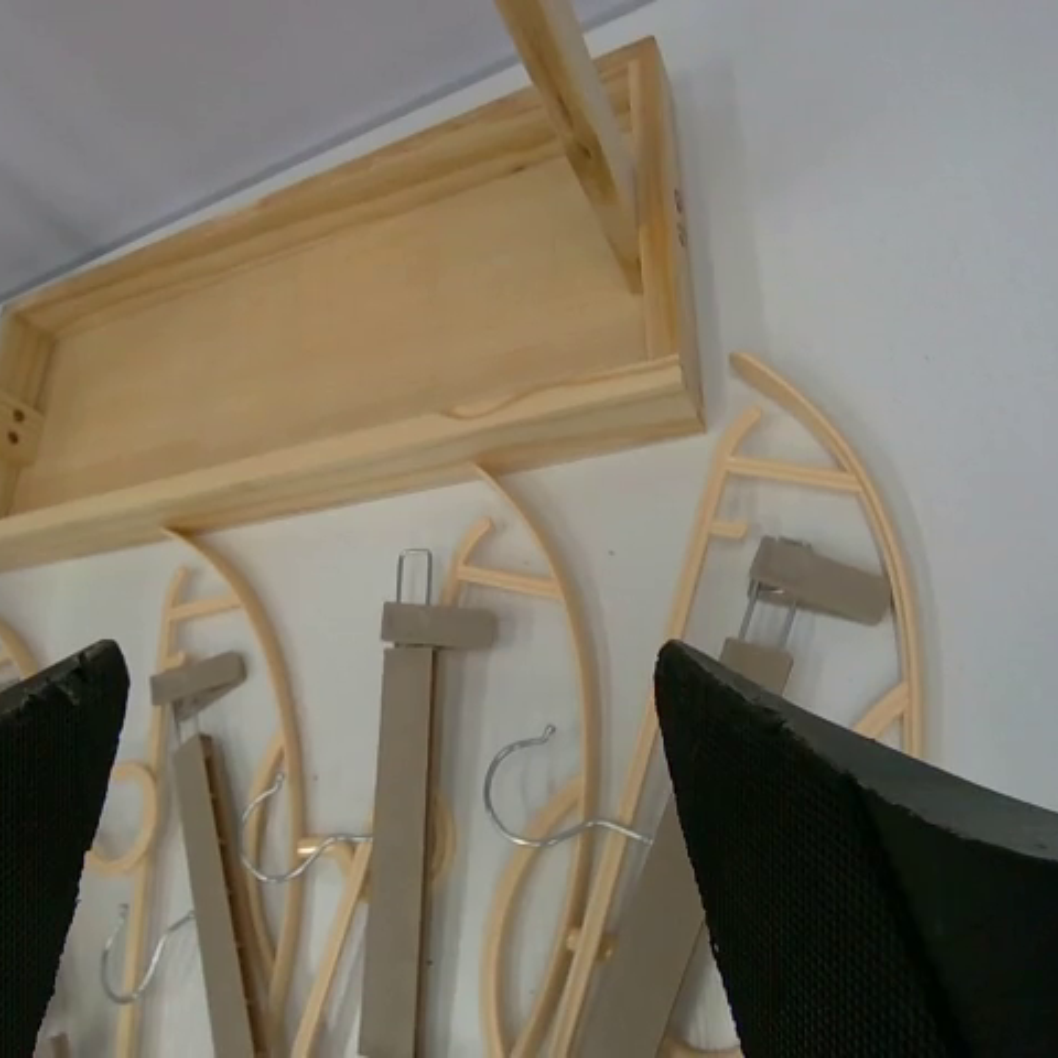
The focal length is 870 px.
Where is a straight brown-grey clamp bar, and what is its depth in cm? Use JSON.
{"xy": [214, 871], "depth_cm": 45.2}
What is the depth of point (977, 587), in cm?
34.9
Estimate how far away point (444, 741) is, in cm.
43.9
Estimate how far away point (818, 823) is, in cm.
9.0
